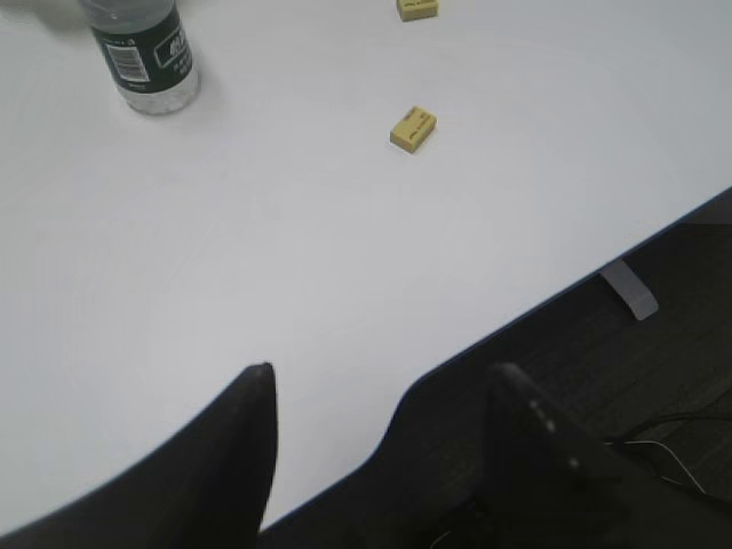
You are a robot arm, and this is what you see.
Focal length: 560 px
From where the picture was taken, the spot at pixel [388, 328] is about 34 cm away.
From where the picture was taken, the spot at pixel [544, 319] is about 106 cm away.
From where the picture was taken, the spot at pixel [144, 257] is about 36 cm away.
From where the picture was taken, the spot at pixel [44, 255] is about 36 cm away.
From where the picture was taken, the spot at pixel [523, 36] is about 47 cm away.
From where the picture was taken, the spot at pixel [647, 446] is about 93 cm away.
